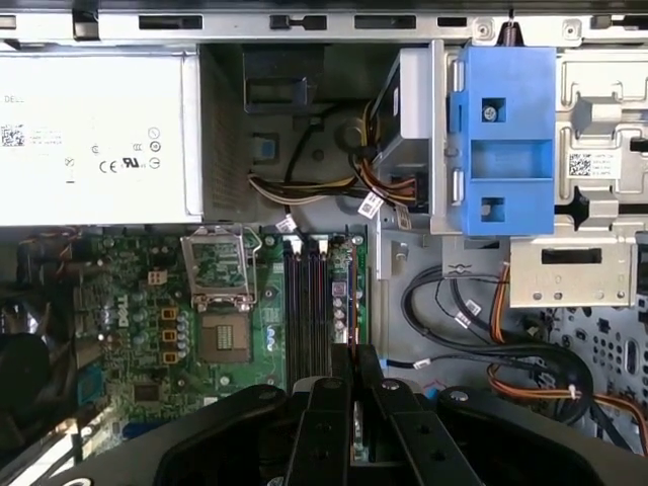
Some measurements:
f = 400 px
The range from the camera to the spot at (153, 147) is 18.3 centimetres.
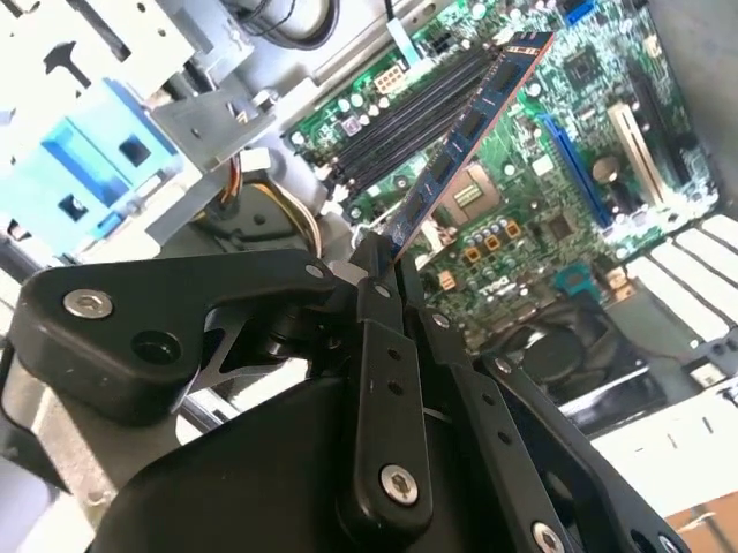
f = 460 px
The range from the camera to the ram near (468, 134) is 14.4 centimetres.
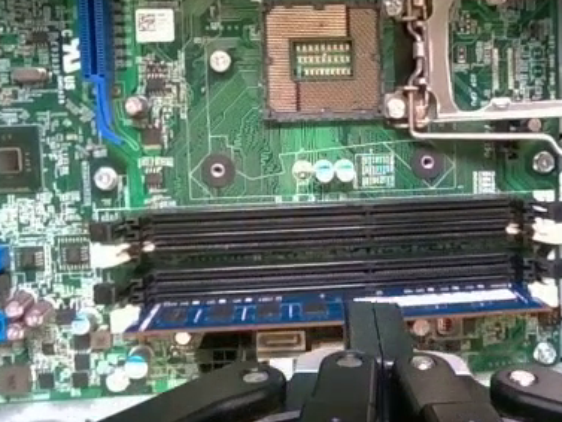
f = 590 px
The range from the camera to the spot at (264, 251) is 21.0 centimetres.
